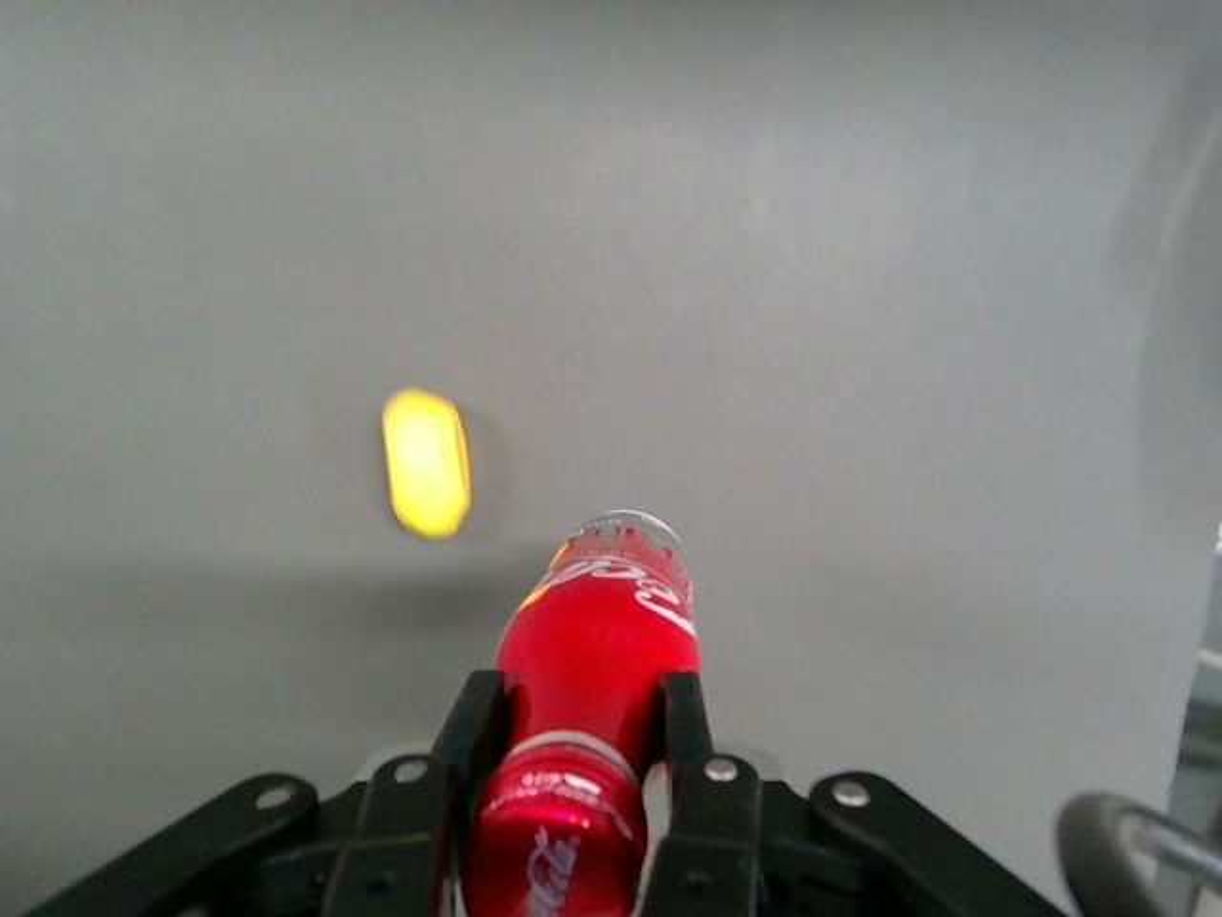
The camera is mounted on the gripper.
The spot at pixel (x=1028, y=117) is 0.0 cm above the table.
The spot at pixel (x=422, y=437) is 4.2 cm above the table.
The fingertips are 30.8 cm off the table.
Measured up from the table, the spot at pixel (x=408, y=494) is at 4.6 cm.
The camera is 45.5 cm above the table.
